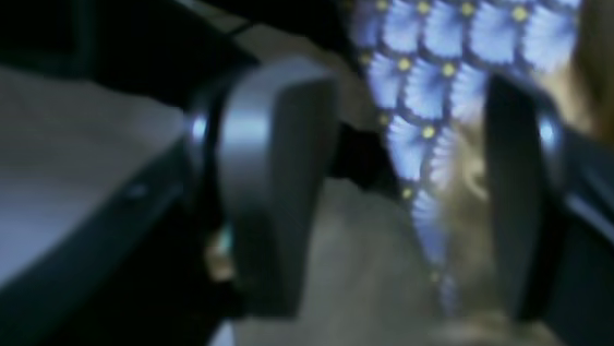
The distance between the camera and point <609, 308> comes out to 7.7 cm.
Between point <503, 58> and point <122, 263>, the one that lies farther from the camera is point <503, 58>.
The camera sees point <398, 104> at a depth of 27.9 cm.
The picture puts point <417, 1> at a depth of 28.4 cm.
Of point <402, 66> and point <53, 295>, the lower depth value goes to point <53, 295>.
